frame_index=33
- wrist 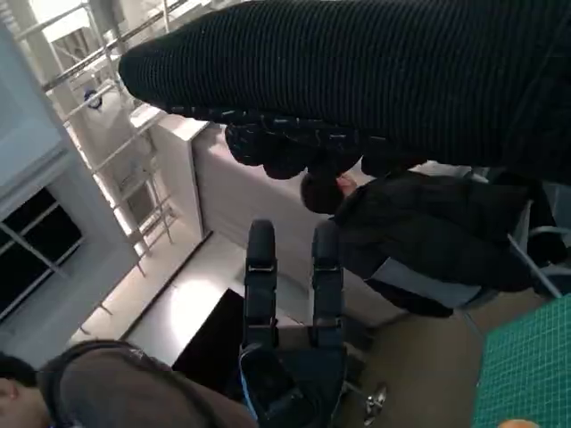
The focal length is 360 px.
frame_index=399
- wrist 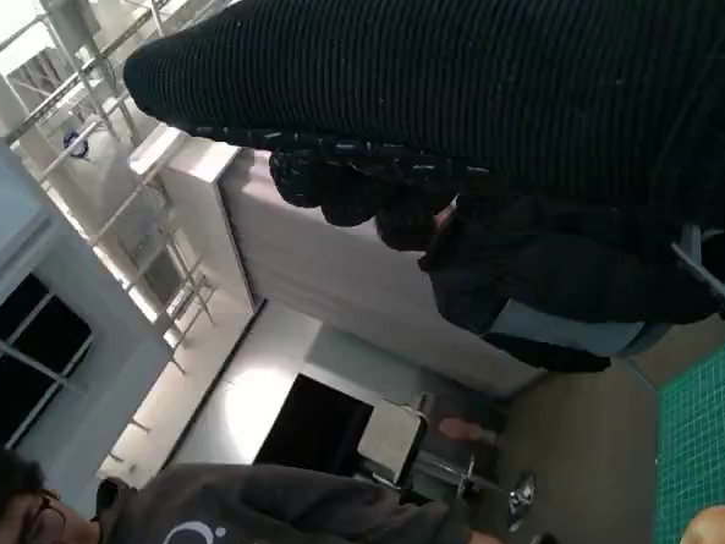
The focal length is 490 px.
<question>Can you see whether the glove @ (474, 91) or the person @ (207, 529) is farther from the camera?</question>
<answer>The person is further.</answer>
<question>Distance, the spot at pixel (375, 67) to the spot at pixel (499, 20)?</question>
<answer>Estimated: 0.6 inches.</answer>
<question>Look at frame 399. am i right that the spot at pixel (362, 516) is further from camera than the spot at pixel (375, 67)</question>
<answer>Yes</answer>
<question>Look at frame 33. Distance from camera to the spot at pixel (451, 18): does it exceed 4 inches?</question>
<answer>No</answer>
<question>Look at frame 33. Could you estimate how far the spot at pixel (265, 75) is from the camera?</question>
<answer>About 3.0 inches from the camera.</answer>
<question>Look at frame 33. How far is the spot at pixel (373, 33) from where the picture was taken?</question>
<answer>I'd say 2.6 inches.</answer>
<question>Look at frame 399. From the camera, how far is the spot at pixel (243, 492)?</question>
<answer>Around 27.5 inches.</answer>
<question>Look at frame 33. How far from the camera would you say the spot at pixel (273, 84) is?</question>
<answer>Looks like 3.0 inches.</answer>
